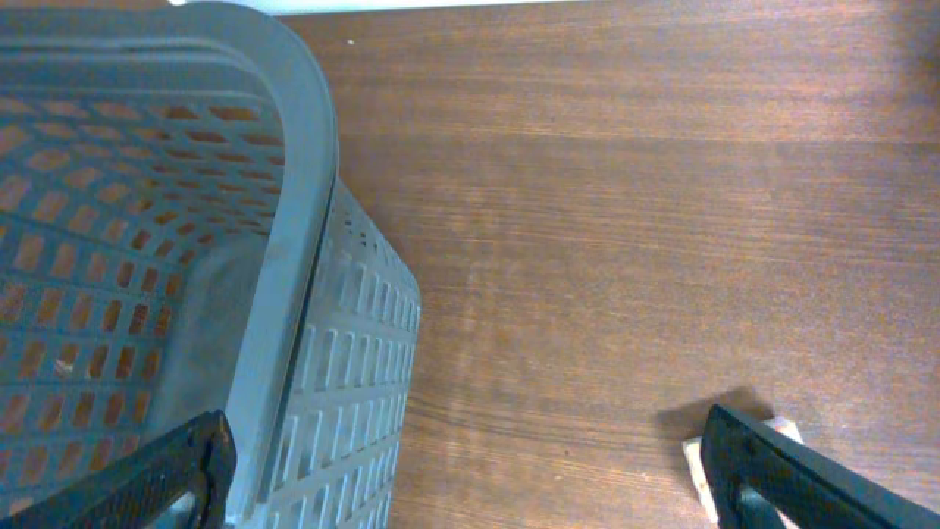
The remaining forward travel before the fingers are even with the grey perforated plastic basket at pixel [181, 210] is 29.5 centimetres.
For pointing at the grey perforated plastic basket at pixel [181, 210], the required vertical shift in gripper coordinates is down.
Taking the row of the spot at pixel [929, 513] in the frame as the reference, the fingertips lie above it.
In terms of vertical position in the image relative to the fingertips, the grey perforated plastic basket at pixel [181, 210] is further up.
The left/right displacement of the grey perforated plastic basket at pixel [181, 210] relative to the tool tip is 23.7 centimetres to the left.
